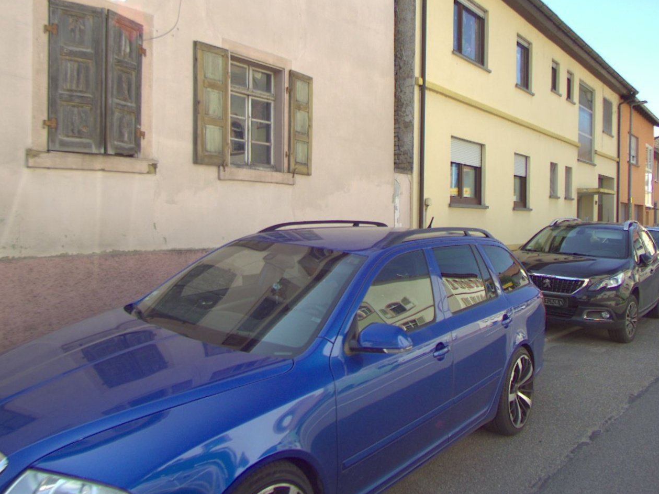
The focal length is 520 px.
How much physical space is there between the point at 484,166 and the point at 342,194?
210 inches

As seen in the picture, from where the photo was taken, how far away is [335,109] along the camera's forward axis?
26.0ft

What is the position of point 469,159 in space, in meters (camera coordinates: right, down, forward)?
(3.04, -1.85, 11.63)

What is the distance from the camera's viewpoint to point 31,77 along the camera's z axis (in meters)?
4.47

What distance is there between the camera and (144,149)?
17.6ft

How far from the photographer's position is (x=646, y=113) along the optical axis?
87.1 ft

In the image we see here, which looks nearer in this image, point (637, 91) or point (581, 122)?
point (581, 122)

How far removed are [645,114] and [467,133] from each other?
19.8 metres

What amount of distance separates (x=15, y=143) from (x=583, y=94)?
19.0 metres

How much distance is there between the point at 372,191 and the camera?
877 centimetres

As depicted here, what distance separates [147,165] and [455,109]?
24.0 ft

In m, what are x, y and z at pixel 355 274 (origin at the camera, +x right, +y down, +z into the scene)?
(0.23, 0.24, 4.75)

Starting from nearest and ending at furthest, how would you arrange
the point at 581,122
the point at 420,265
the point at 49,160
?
the point at 420,265 < the point at 49,160 < the point at 581,122

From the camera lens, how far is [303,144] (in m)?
7.34

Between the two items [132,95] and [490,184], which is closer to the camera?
[132,95]

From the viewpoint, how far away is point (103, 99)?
4.85 m

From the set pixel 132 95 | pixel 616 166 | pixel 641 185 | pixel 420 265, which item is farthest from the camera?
pixel 641 185

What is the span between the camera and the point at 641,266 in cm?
740

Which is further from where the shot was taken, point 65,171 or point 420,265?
point 65,171

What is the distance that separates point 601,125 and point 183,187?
1856cm

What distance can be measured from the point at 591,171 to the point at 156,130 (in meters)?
17.5

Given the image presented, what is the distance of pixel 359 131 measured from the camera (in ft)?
27.6

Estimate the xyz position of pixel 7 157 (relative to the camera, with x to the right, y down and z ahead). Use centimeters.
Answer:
(-286, -76, 436)
